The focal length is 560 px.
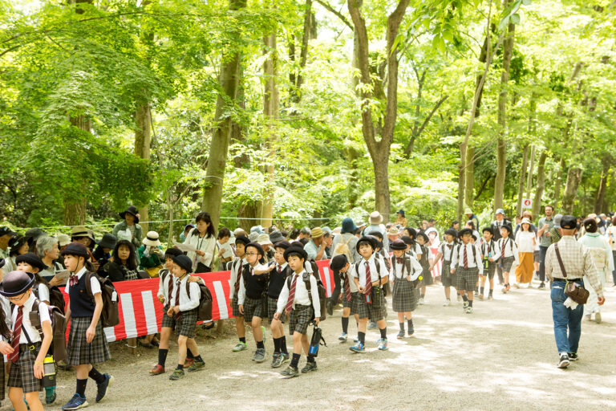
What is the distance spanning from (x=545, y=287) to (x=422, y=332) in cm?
785

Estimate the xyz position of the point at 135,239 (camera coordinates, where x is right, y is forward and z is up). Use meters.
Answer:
(-3.19, 10.33, -0.63)

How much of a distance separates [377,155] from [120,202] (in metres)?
8.35

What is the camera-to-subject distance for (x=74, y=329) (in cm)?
636

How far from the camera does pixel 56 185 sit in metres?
8.36

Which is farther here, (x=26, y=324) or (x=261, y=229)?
(x=261, y=229)

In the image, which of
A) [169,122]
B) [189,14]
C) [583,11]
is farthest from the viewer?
[583,11]

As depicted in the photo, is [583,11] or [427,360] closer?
[427,360]

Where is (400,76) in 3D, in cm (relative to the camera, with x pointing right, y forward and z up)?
(583, 3506, 811)

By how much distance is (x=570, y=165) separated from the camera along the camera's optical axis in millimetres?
26875

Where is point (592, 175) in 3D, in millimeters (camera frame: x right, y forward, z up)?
(20270, 39688, 2144)

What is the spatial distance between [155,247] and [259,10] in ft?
15.7

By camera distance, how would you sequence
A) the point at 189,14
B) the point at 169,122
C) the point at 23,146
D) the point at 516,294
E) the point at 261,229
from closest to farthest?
the point at 23,146, the point at 189,14, the point at 261,229, the point at 516,294, the point at 169,122

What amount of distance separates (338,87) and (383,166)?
5286 millimetres

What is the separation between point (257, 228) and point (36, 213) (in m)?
8.40

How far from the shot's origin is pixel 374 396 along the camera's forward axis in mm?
6566

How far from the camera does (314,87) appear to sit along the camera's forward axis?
18672 millimetres

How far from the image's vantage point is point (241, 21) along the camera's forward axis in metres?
10.3

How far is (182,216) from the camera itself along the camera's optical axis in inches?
843

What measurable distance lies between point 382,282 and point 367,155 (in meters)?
16.5

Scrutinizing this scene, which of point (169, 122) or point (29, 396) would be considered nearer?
point (29, 396)

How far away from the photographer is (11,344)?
5.36 m

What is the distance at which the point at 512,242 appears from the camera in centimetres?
1538
